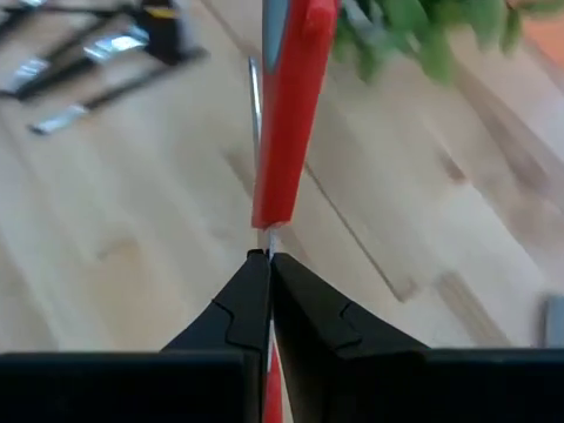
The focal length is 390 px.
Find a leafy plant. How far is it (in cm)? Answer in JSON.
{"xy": [385, 27], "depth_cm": 19.0}
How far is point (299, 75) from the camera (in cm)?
8.3
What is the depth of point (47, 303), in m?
0.285
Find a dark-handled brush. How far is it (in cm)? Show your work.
Location: (80, 109)
Endpoints: (35, 132), (201, 49)
Span in pixels = sqrt((201 - 35)^2 + (132 - 49)^2) = 186 px
Physical span: about 14.8 cm
Depth = focal length * physical span / span in pixels = 390 * 14.8 / 186 = 31.0 cm
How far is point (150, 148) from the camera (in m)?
0.292
